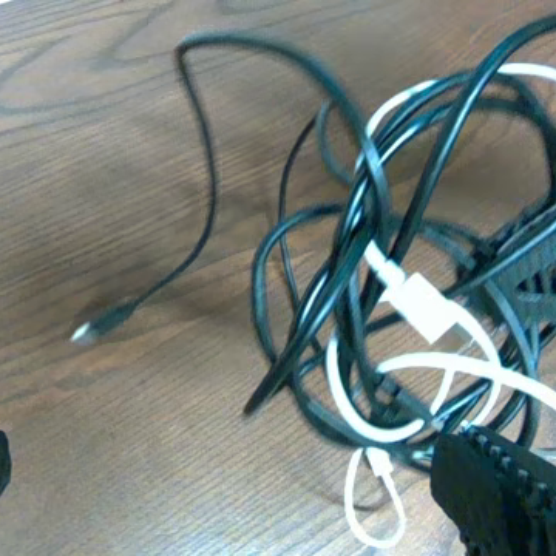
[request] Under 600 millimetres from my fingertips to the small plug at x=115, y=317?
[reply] Yes
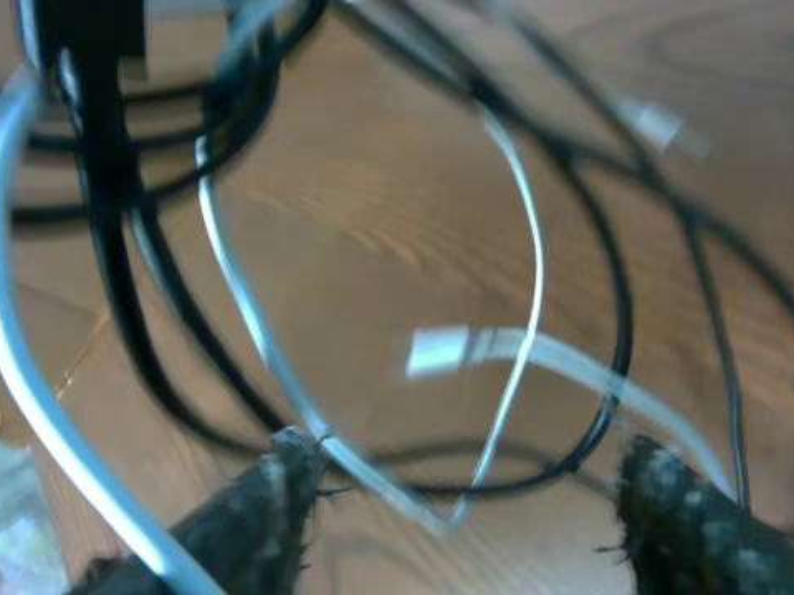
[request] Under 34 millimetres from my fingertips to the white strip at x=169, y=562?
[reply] No
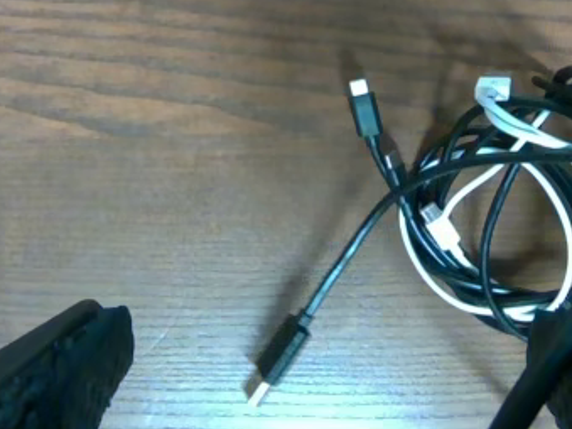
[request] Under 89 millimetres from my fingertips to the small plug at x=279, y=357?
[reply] No
